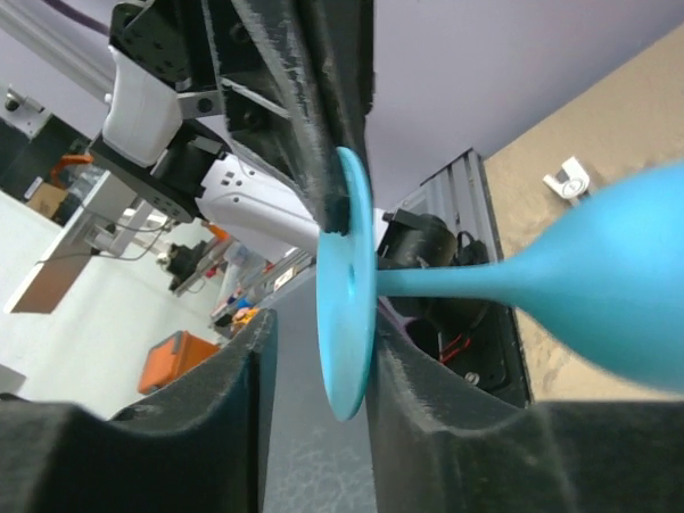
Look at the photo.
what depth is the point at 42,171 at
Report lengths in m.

Roughly 1.051 m

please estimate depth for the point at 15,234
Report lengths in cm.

Roughly 245.5 cm

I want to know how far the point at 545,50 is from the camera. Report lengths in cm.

Roughly 62.5 cm

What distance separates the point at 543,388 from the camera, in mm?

Roughly 441 mm

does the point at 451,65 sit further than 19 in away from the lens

Yes

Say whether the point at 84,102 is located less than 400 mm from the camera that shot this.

No

